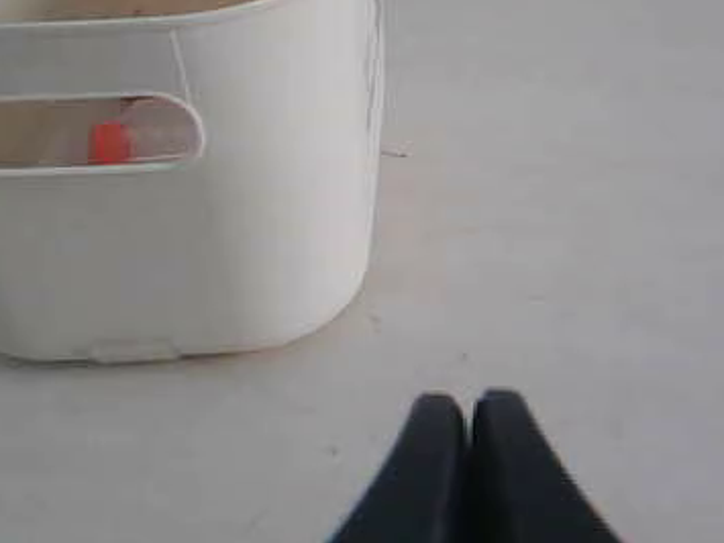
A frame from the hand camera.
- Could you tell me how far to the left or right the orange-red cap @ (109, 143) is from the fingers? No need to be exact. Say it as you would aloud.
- seventeen centimetres left
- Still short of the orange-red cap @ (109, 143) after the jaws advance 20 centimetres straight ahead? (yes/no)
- yes
